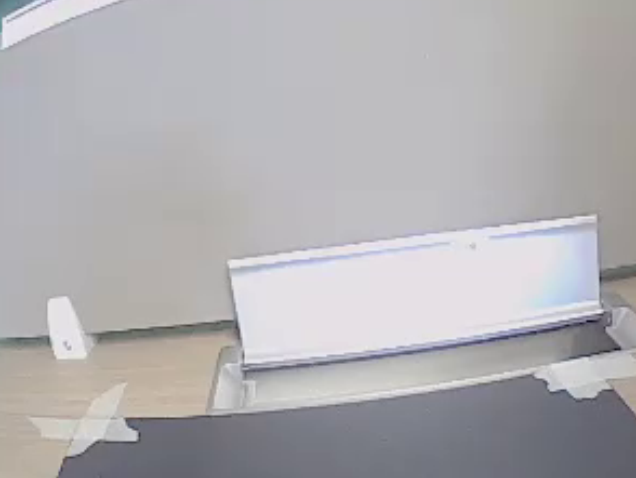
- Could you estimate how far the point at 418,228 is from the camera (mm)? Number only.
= 496
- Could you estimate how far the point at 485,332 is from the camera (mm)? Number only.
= 495
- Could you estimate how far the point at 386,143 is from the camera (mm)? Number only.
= 477
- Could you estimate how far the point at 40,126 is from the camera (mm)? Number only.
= 472
